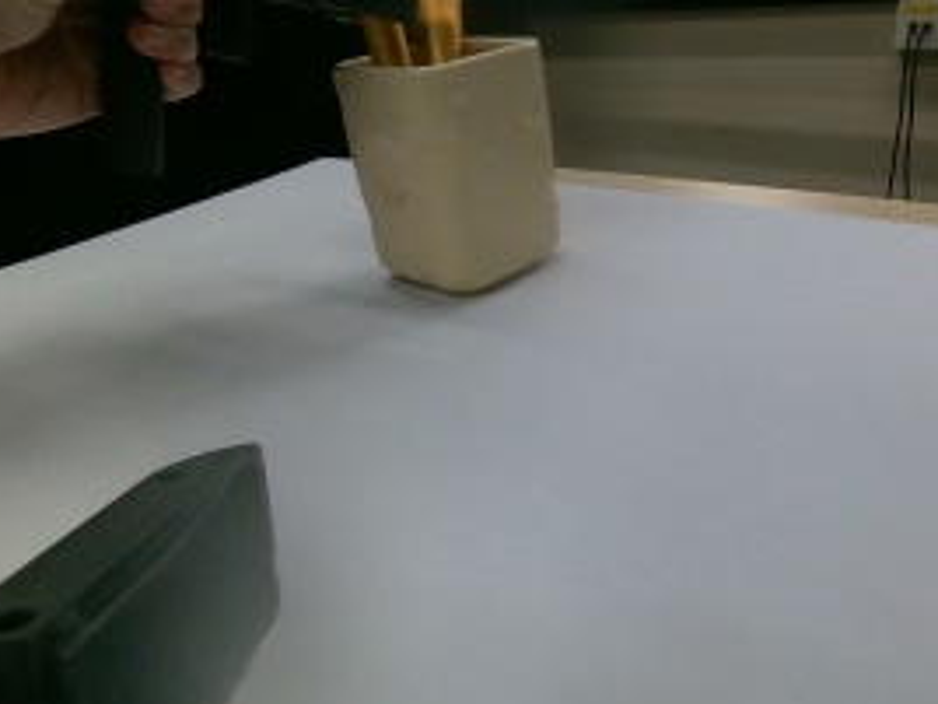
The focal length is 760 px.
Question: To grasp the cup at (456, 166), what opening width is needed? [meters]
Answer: ~0.098 m.

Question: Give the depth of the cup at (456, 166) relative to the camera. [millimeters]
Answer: ~346 mm.

